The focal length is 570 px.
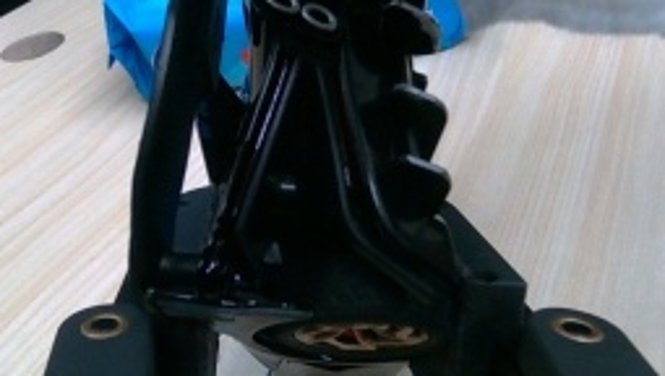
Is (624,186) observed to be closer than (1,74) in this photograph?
Yes

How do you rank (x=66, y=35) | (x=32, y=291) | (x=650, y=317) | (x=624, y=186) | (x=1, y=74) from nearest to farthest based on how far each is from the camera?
1. (x=650, y=317)
2. (x=32, y=291)
3. (x=624, y=186)
4. (x=1, y=74)
5. (x=66, y=35)

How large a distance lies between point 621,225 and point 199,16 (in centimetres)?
20.2

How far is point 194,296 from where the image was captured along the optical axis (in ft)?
0.24

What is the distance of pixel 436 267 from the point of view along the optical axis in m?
0.08

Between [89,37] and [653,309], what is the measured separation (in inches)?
15.00

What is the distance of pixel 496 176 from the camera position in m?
0.26

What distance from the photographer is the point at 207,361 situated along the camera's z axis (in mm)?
79

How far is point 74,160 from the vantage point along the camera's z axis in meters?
0.28

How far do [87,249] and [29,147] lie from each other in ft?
0.33

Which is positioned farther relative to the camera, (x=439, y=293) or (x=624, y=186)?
(x=624, y=186)

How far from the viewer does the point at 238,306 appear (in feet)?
0.25

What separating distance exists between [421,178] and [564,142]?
0.686 feet

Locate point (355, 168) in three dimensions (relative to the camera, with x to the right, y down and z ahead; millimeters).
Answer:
(3, -3, 78)

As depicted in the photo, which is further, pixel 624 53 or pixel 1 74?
pixel 1 74

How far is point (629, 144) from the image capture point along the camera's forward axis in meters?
0.27

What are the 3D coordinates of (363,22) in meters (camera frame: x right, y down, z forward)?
(0.004, -0.024, 0.083)

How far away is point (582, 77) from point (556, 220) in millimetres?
112

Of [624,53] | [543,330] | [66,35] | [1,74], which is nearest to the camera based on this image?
[543,330]

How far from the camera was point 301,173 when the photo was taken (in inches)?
3.07

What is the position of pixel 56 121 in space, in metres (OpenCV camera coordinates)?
(-0.163, -0.039, 0.316)

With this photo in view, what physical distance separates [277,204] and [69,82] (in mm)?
329

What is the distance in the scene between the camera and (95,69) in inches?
14.25
